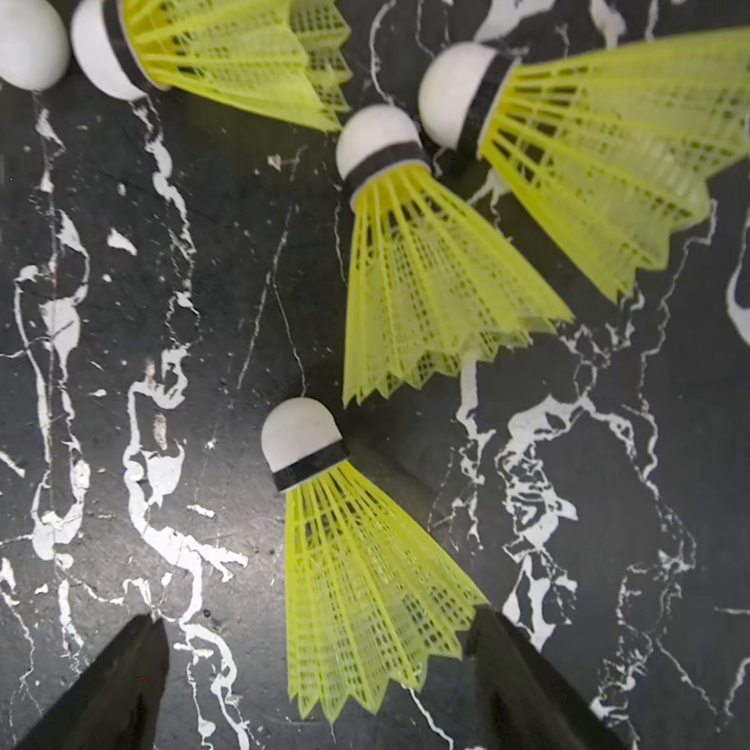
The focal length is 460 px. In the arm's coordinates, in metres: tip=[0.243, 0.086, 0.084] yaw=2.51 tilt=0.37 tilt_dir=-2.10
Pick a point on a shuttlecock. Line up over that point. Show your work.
Shuttlecock: pixel (382, 601)
Spot straight below the gripper: (329, 532)
Error right in the image ≈ 0.016 m
Error up in the image ≈ -0.013 m
Image right, in the arm's axes = (cos(yaw), sin(yaw)) = (cos(2.51), sin(2.51)) = (-0.807, 0.590)
Image up, in the arm's axes = (-sin(yaw), cos(yaw)) = (-0.590, -0.807)
Move = error right * image right + error up * image up = 0.016 * (-0.807, 0.590) + (-0.013) * (-0.590, -0.807) = (-0.005, 0.020) m
Goal = tip + move = (0.243, 0.086) + (-0.005, 0.020) = (0.238, 0.106) m
Length of the move = sqrt((-0.005)^2 + 0.020^2) = 0.021 m
Lined up before the move (within 0.02 m)? 0.021 >= 0.02, so no
